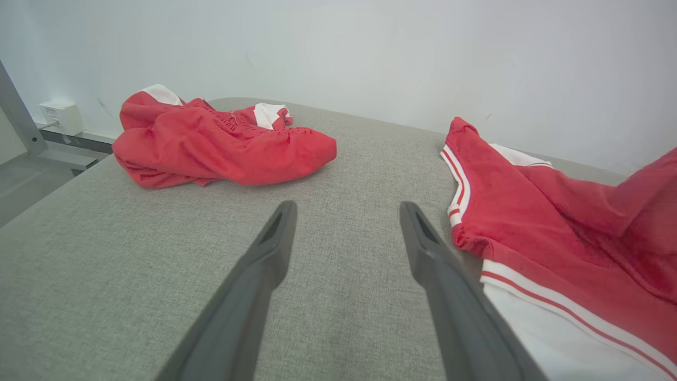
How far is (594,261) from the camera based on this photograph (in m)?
0.210

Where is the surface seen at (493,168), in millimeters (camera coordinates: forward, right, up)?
(291, 178, 39)

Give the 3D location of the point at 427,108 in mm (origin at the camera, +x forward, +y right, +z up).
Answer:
(604, 211, 223)

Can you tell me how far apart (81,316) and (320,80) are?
587 mm

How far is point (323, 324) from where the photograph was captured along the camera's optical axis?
0.170 metres

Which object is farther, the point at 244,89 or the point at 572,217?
the point at 244,89

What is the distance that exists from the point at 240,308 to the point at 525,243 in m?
0.240

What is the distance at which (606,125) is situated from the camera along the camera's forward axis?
56.4 centimetres

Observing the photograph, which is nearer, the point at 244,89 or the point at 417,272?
the point at 417,272

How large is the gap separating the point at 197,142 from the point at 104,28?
2.232 feet

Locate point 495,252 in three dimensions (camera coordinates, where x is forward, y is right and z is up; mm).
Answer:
(196, 122, -40)

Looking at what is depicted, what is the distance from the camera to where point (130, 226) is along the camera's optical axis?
0.207m

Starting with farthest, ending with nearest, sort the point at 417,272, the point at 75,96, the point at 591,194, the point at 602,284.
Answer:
1. the point at 75,96
2. the point at 591,194
3. the point at 602,284
4. the point at 417,272

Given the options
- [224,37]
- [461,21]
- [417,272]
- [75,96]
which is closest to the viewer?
[417,272]

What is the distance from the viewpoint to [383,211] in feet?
0.806

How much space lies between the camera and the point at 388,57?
0.555 meters

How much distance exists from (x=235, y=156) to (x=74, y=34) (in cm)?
80.0

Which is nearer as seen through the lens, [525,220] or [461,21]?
[525,220]

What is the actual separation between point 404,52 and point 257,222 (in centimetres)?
51.7

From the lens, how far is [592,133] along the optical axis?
58.0 cm

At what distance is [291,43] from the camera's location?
0.563 m

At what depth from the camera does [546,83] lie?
0.538m

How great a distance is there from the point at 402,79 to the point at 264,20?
1.081 ft
